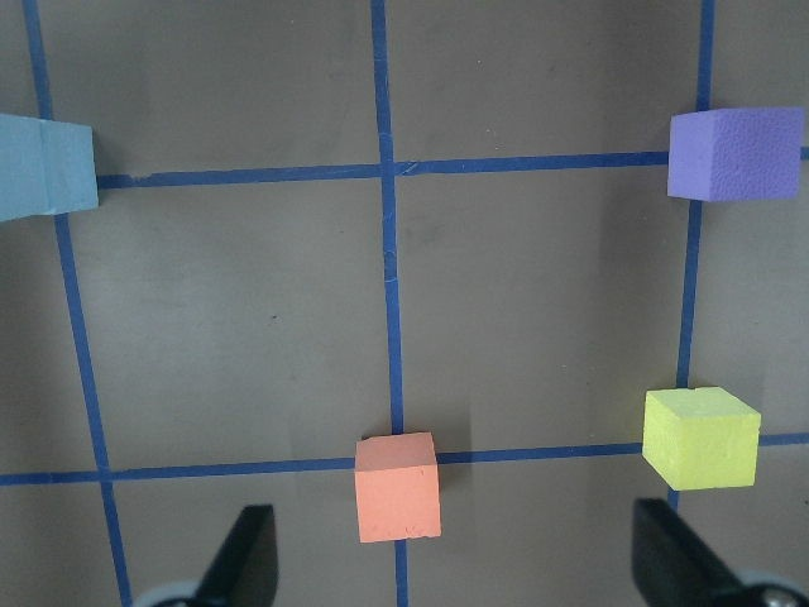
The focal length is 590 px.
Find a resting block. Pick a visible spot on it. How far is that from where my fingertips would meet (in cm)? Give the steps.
Where the fingertips would meet: pixel (450, 515), depth ≈ 16.0 cm
Resting block: pixel (728, 154), depth ≈ 38.5 cm
Ahead = object depth − fingertip depth = 38.5 − 16.0 = 22.5 cm
Right of the fingertips ≈ 19.9 cm
Down from the fingertips ≈ -15.5 cm
Total distance = √(ahead² + right² + down²) = √(22.5² + 19.9² + (-15.5)²) = 33.8 cm
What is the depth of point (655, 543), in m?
0.131
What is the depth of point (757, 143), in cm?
38.3
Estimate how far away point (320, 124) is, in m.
0.431
